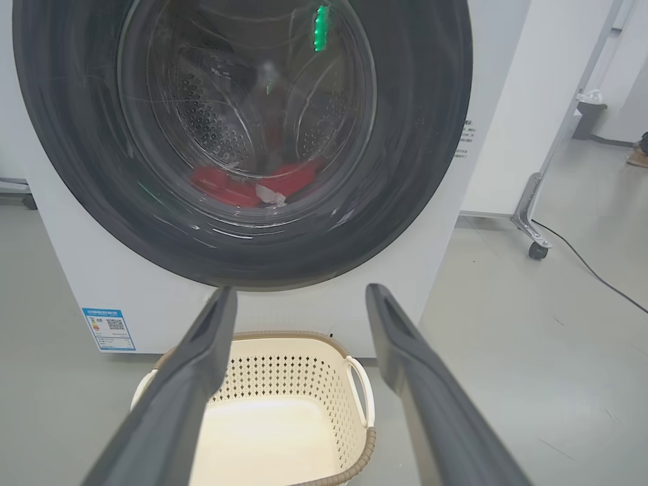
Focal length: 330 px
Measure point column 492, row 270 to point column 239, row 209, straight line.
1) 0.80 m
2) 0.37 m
1
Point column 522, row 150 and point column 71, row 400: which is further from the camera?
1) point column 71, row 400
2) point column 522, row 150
2
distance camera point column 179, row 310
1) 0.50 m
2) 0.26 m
1
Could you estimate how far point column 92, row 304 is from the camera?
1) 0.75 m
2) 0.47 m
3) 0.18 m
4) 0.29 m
2
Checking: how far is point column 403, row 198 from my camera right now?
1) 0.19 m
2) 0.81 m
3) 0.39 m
3
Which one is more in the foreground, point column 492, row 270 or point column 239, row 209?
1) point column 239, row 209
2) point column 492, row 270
1
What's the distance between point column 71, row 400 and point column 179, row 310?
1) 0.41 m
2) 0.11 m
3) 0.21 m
3
